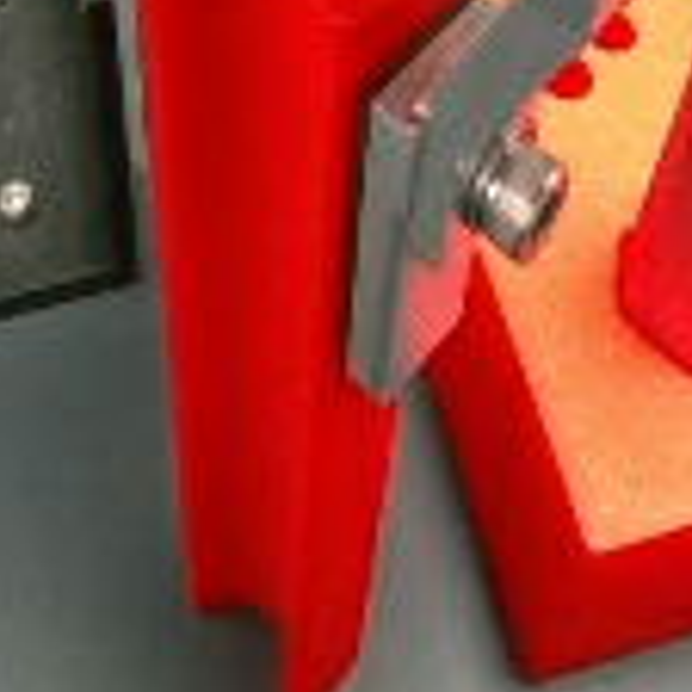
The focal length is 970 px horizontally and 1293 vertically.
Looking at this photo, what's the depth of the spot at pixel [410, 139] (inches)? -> About 4.8in.
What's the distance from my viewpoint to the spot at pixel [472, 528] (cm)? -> About 24.9cm.
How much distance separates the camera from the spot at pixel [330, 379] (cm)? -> About 16.0cm.
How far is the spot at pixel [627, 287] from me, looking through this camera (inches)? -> About 8.6in.
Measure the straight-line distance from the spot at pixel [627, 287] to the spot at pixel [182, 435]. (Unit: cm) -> About 9.9cm.
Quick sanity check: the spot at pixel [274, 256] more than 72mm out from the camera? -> Yes.
